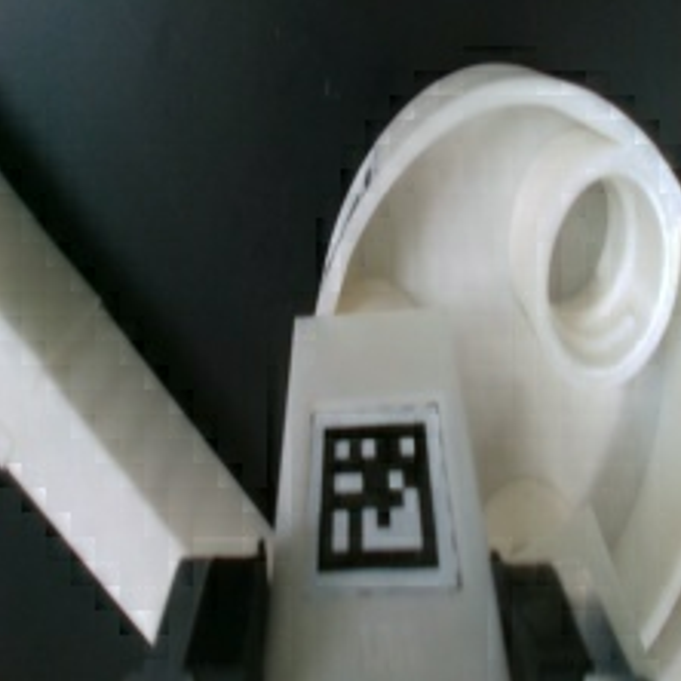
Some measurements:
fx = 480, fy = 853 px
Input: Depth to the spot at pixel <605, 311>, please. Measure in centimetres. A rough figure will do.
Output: 13 cm.
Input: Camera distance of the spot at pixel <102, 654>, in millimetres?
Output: 174 mm.
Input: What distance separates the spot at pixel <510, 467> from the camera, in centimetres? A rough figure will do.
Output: 15 cm.
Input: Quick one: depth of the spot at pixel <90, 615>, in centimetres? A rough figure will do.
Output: 17 cm.
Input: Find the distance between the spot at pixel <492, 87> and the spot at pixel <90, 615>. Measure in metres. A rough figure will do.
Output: 0.16 m.
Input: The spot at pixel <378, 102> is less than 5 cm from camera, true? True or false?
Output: False.
